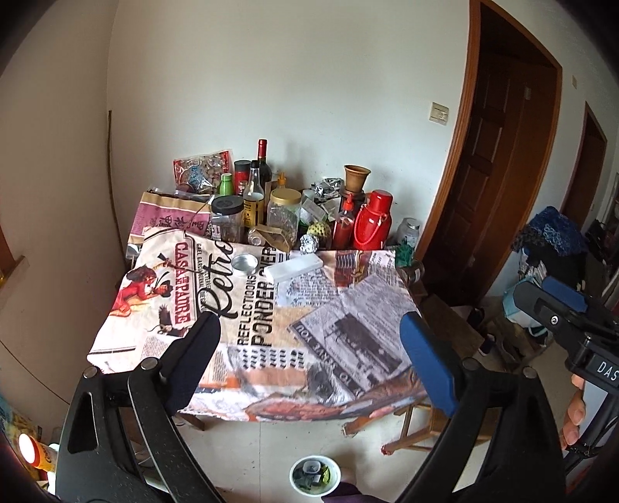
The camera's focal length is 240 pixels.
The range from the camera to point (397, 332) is 48.9 centimetres.
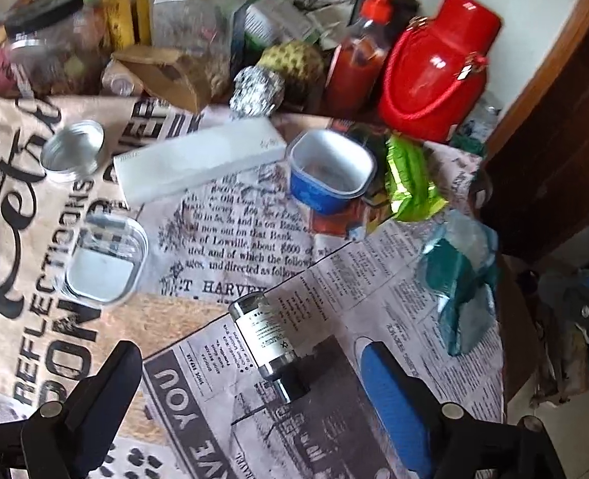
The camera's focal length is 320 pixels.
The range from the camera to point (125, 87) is 28.5 centimetres.
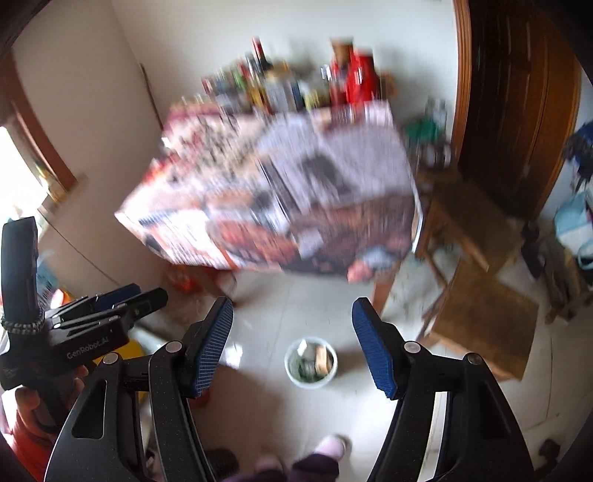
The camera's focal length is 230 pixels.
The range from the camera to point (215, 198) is 45.4 centimetres.
